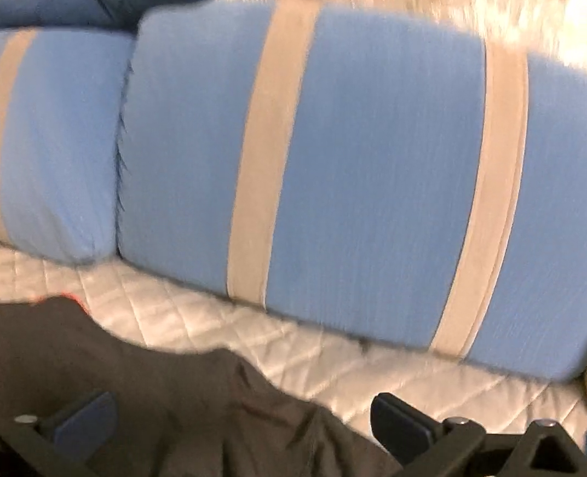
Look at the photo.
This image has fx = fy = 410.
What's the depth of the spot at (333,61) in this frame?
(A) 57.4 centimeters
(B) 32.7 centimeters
(B) 32.7 centimeters

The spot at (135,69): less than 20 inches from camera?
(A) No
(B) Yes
(B) Yes

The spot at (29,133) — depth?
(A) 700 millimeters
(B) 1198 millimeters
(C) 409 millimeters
(C) 409 millimeters

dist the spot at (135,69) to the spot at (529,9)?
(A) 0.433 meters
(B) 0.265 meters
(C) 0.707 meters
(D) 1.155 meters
(A) 0.433 meters

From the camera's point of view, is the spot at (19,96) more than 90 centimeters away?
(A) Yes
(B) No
(B) No

